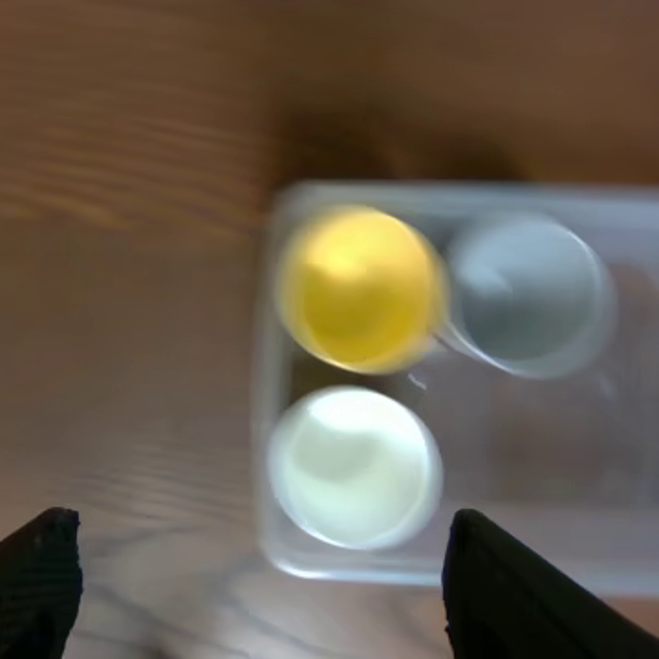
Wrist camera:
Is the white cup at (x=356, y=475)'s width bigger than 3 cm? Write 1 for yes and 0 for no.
1

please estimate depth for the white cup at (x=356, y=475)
28.9 cm

